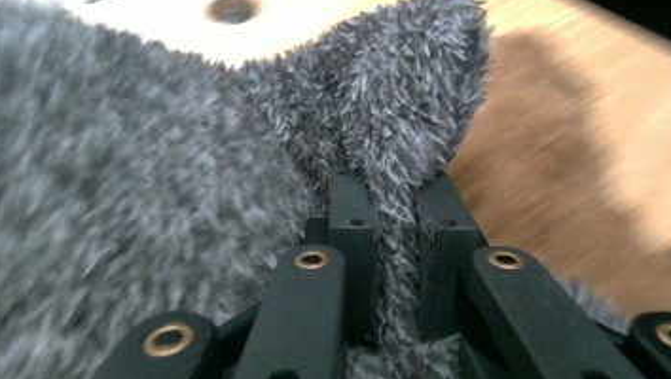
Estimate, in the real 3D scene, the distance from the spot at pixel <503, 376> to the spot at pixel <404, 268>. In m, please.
0.03m.
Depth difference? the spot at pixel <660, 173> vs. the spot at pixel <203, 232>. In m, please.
0.15m.
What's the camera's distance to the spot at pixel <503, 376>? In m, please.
0.07m.
